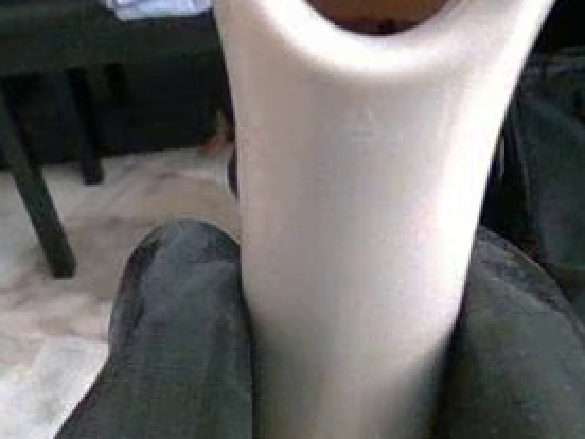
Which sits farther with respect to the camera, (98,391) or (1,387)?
(1,387)

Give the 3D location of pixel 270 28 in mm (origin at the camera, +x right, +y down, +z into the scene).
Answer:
(-2, -14, 61)

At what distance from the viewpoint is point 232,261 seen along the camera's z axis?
8.7 cm

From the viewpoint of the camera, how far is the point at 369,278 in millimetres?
71

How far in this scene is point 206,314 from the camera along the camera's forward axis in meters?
0.08

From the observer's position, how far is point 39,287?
1.32 meters

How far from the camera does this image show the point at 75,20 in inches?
41.79

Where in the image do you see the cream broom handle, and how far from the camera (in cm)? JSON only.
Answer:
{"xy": [363, 143], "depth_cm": 6.4}

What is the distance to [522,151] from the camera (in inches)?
42.09

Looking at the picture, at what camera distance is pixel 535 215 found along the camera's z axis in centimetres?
95.3

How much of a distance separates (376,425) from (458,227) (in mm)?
22

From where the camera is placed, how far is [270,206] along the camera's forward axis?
0.07 m

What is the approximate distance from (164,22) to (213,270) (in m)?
1.01

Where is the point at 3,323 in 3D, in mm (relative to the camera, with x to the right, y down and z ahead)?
(-435, 156, 1270)
